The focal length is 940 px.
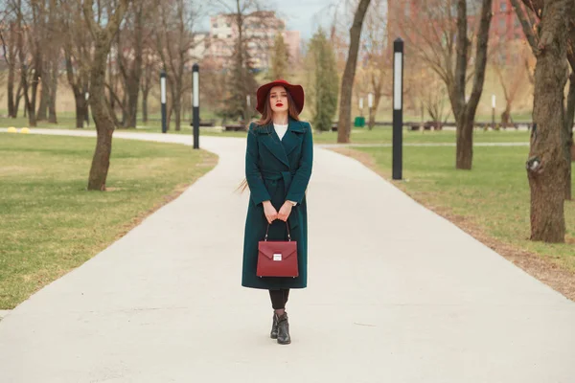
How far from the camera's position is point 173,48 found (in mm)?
72438

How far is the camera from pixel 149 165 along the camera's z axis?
87.7 ft

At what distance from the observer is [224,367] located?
5.51 meters

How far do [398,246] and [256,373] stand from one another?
5391 mm

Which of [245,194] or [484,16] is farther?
[484,16]

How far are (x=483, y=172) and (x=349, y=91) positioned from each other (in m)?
17.4

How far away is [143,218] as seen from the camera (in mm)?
13719

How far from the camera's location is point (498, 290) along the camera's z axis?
7945 millimetres

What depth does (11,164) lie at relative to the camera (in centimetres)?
2712

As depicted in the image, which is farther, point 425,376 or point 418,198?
point 418,198

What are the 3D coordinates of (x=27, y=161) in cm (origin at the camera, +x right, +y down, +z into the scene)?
(-787, -91, 2844)

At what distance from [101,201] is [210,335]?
10376 millimetres

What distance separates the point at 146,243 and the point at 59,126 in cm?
5543

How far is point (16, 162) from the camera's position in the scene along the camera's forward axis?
2795 cm

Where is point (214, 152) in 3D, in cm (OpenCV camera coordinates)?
(-261, -138, 3347)

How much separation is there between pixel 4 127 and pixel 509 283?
54.7m

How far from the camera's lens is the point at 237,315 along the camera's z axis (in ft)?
22.7

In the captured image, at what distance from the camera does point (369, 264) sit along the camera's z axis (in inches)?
366

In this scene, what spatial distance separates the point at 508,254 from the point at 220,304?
171 inches

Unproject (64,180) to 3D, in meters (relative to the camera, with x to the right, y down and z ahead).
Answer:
(-5.05, -0.25, 21.33)

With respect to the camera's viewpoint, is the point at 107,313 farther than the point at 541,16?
No

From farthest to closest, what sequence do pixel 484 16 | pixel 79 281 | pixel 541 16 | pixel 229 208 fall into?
pixel 484 16 → pixel 229 208 → pixel 541 16 → pixel 79 281

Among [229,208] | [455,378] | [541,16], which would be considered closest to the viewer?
[455,378]
